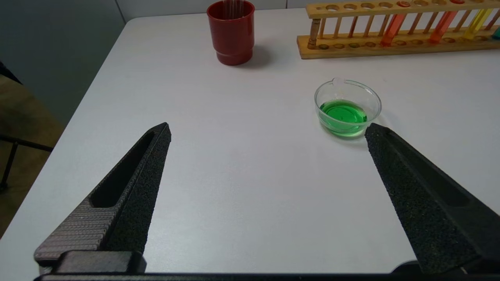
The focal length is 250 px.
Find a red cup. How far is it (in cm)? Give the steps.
Location: (231, 31)
Opposite edges: (211, 32), (253, 33)
Span in pixels = √((253 − 211)² + (33 − 32)²) = 42 px
Real span ≈ 7.4 cm
Depth = focal length × real span ÷ span in pixels = 250 × 7.4 ÷ 42 = 44.0 cm
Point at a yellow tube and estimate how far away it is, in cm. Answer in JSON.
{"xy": [476, 24], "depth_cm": 45.0}
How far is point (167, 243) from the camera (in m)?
0.278
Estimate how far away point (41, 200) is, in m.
0.319
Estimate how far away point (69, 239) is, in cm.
6.6
